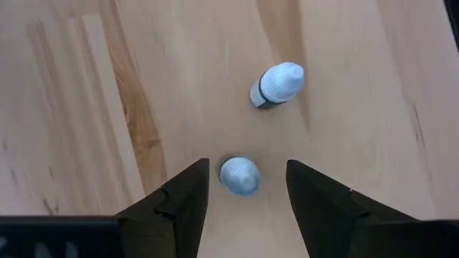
How much should the hand move up or down, in its own frame, to line up with the small bottle at x=276, y=88? 1.5in up
how far is the small bottle at x=276, y=88 in front of gripper along the direction its pointing 0.4in
The gripper must shift which way to line up with the small bottle at x=276, y=88, left or right? Right
